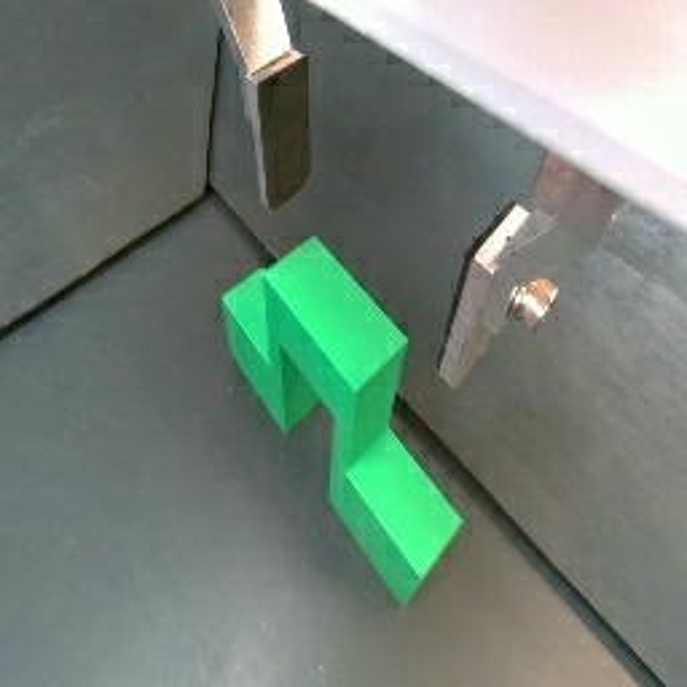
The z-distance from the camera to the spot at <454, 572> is 9.1in.
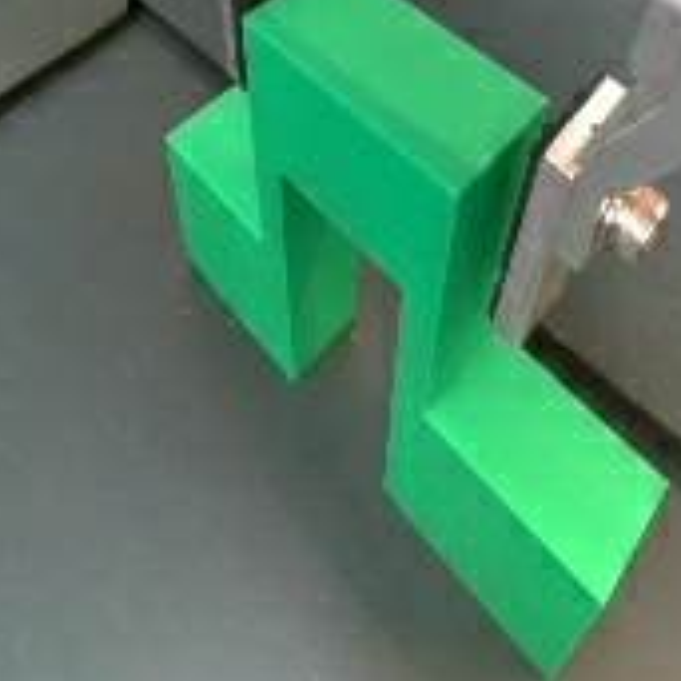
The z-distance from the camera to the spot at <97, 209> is 9.8in.
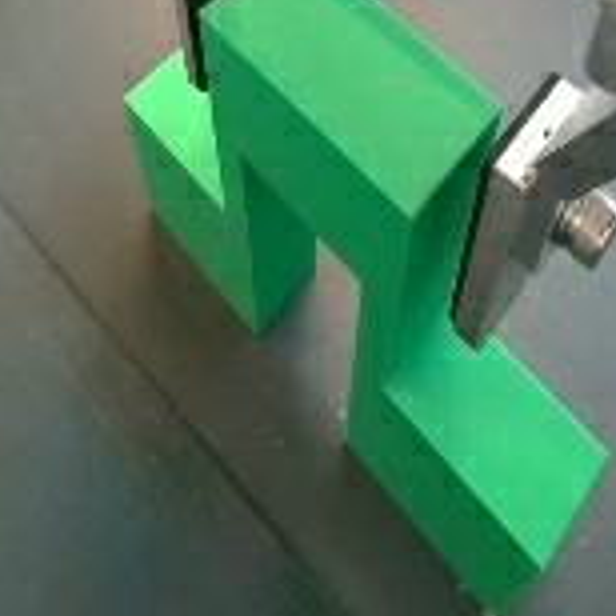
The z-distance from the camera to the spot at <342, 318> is 8.8in.
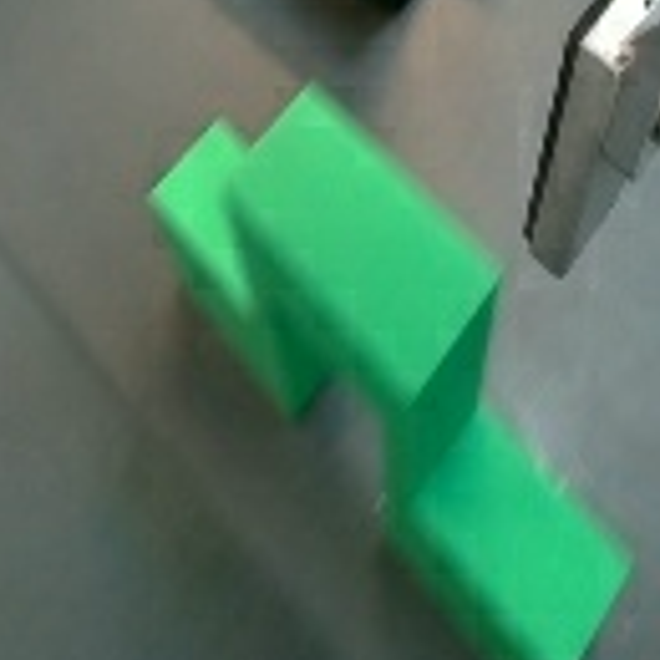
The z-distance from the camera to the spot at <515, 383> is 10.7in.
